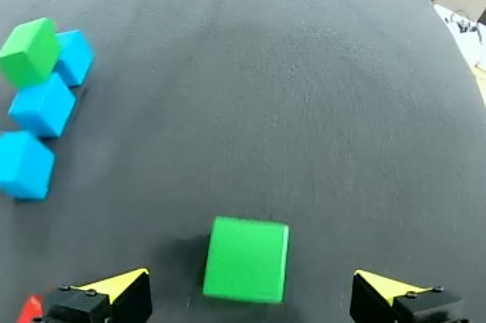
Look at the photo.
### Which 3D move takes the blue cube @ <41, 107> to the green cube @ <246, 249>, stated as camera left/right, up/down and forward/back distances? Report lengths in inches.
right 4.7, down 2.6, back 0.9

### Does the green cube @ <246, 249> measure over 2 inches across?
nope

